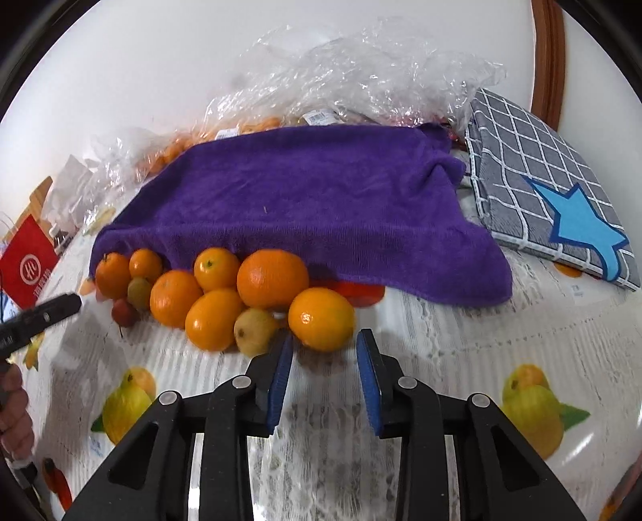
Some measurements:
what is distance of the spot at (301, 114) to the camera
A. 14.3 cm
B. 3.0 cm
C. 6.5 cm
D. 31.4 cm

D

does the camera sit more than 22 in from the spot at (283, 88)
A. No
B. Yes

A

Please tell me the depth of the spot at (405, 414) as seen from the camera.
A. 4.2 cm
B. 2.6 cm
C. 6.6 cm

C

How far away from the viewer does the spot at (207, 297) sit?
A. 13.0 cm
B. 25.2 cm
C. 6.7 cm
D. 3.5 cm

A

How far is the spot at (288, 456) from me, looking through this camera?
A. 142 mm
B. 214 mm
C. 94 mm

C

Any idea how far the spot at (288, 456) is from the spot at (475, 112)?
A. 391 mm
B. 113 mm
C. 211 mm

A

